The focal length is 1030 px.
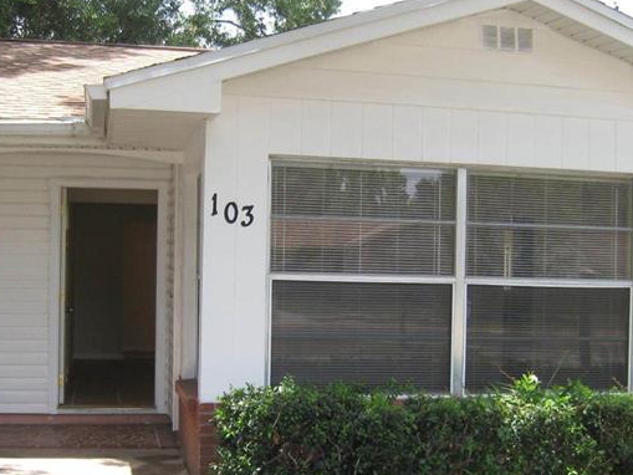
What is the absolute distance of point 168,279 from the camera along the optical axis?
9.85 m

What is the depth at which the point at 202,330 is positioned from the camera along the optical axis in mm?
6714

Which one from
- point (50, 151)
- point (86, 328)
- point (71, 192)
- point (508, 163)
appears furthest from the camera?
point (86, 328)

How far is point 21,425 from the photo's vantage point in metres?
9.48

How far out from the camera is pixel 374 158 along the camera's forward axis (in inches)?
277

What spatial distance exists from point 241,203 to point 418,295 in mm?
1369

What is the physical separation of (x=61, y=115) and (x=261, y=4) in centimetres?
1598

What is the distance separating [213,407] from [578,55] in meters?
3.57

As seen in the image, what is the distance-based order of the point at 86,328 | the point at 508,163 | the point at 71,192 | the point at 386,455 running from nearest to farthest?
the point at 386,455, the point at 508,163, the point at 71,192, the point at 86,328

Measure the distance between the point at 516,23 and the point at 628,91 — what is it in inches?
38.1

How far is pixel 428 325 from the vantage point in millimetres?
7107

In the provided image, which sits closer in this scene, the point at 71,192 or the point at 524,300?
the point at 524,300

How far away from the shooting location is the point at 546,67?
7.36 m

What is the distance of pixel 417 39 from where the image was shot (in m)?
7.15

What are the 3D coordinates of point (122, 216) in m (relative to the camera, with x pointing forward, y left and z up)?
(16.43, 3.06, 0.32)

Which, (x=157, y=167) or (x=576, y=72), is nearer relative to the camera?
(x=576, y=72)

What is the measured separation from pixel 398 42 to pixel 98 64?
5.06 meters

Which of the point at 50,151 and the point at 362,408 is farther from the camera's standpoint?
the point at 50,151

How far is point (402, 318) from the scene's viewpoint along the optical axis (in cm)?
707

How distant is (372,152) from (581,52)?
1.73m

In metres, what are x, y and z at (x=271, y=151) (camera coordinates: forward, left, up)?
(6.88, 0.29, 0.57)

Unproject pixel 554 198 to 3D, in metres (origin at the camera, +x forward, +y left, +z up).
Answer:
(7.37, -1.70, 0.28)

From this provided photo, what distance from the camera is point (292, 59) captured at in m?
6.72
